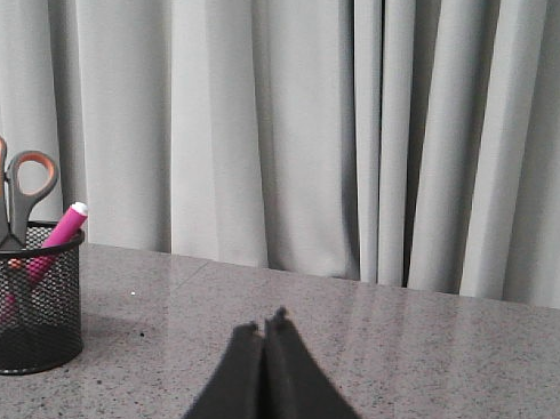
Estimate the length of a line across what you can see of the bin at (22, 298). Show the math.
Real size ≈ 9.6 cm
Edges: (22, 250), (34, 373)
Size in pixels = √((34 − 22)² + (373 − 250)²) = 124 px
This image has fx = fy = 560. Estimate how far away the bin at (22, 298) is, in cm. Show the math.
Distance = focal length × real size ÷ size in pixels = 560 × 9.6 ÷ 124 = 43.4 cm
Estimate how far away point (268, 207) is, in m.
0.715
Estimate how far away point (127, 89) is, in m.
0.700
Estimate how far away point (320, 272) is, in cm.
72.3
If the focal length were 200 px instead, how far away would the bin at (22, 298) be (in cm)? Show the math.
Distance = focal length × real size ÷ size in pixels = 200 × 9.6 ÷ 124 = 15.5 cm
